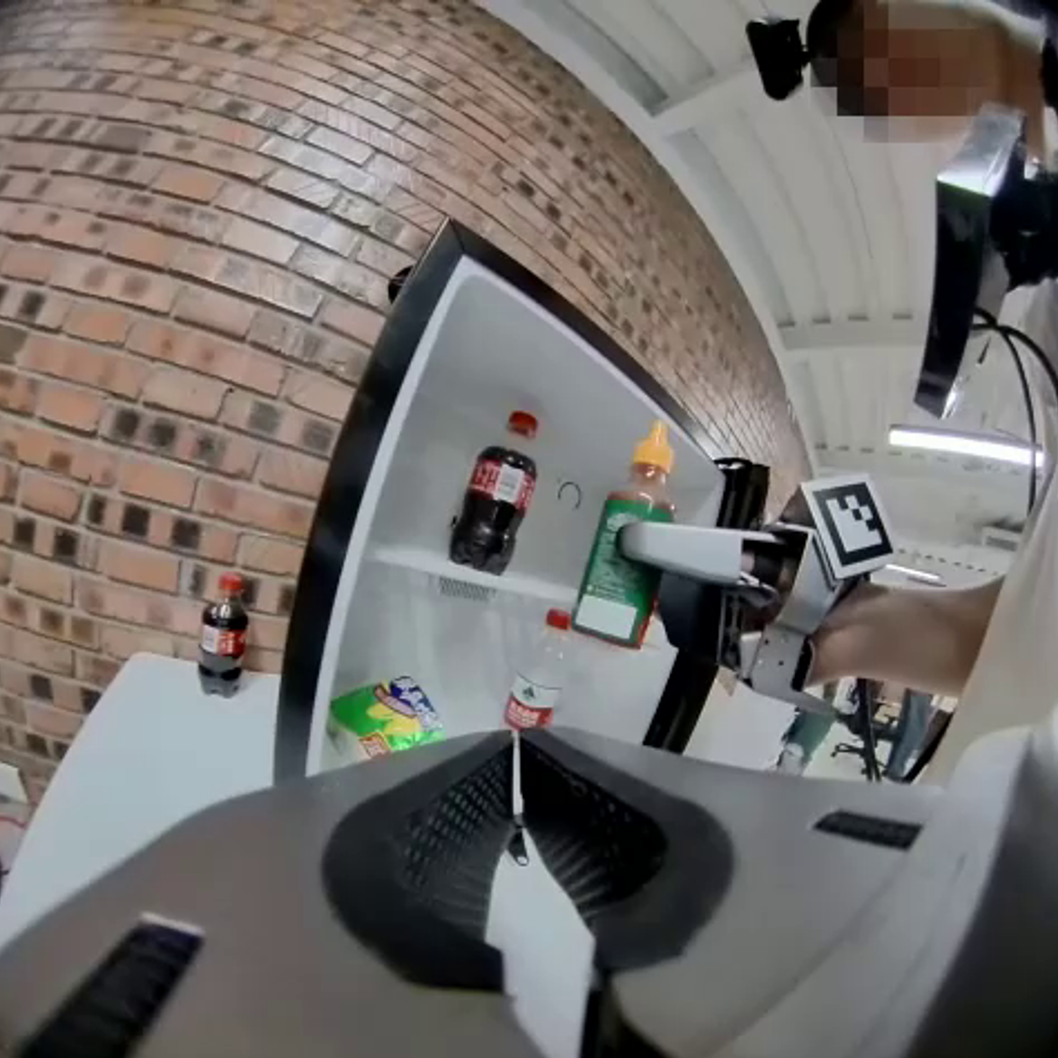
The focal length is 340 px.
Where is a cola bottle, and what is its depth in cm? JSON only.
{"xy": [494, 494], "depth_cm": 30.2}
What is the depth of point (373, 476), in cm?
17.7
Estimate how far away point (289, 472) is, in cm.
41.3
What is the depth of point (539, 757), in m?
0.09
